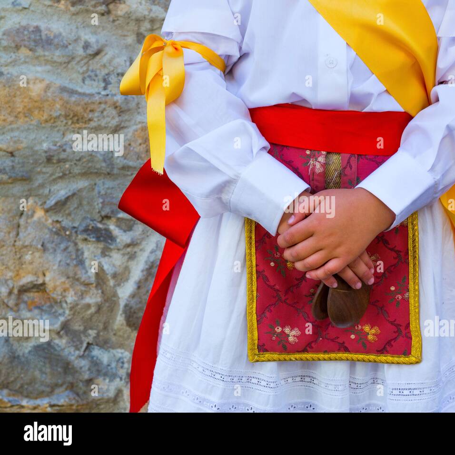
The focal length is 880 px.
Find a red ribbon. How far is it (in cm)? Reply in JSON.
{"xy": [177, 234], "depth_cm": 136.7}
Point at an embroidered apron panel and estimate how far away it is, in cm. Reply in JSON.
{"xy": [297, 292], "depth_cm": 128.2}
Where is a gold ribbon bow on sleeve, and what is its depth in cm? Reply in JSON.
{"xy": [162, 84], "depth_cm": 123.2}
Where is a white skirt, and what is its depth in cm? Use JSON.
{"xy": [302, 387], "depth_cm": 131.2}
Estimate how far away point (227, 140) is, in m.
1.21
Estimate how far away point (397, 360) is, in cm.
126.3
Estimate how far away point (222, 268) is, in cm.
128.3
